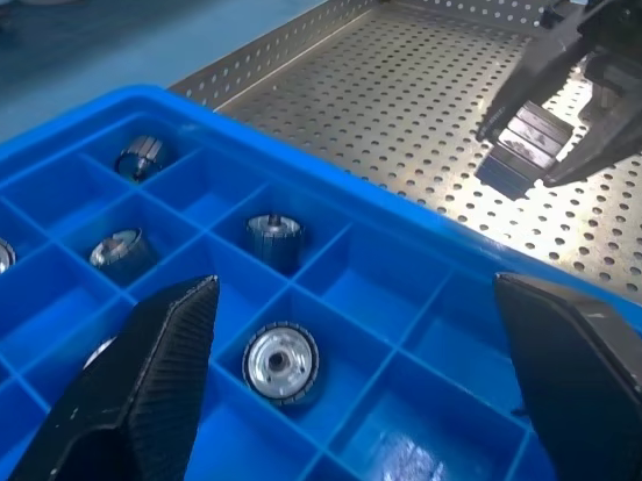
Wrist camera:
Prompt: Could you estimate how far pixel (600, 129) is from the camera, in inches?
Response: 7.1 inches.

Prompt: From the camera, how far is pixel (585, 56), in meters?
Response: 0.199 meters.

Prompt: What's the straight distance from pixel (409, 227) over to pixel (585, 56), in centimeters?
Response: 10.4 centimeters.

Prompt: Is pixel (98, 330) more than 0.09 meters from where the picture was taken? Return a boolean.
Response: True

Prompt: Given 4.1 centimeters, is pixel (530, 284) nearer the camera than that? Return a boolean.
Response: False

